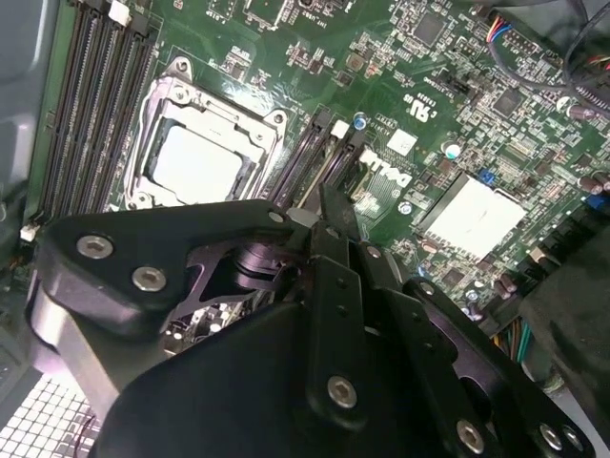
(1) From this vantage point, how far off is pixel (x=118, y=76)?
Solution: 19.5 centimeters from the camera.
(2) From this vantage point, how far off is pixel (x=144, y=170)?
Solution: 22.1 centimeters from the camera.
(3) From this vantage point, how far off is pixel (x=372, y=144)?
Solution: 21.3 centimeters from the camera.
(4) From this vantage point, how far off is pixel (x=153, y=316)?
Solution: 6.9 centimeters from the camera.
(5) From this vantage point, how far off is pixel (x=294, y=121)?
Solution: 20.7 centimeters from the camera.
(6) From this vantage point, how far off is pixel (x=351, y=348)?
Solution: 7.6 centimeters from the camera.
